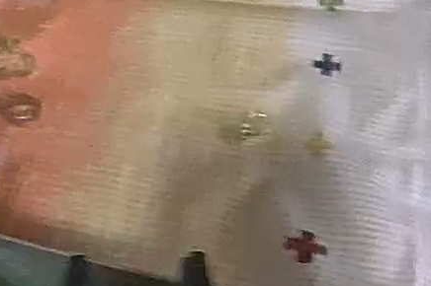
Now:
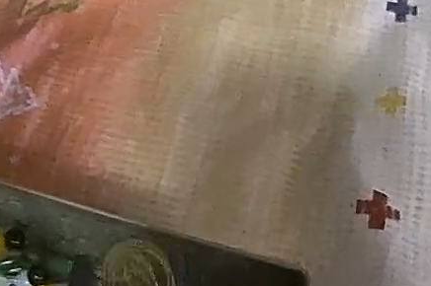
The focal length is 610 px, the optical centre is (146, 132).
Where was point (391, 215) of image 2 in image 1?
[318, 250]
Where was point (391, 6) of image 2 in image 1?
[317, 63]
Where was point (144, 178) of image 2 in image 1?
[93, 225]
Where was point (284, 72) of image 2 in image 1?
[218, 126]
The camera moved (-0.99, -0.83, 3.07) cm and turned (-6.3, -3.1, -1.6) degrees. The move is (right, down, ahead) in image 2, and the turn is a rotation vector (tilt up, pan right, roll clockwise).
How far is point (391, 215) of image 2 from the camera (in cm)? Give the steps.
Match in image 1: (318, 250)
Lens distortion: too large to triangulate
Depth by eye ≈ 24.4 cm
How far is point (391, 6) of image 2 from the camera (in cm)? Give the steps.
Match in image 1: (317, 63)
Lens distortion: too large to triangulate
Depth by eye ≈ 30.0 cm
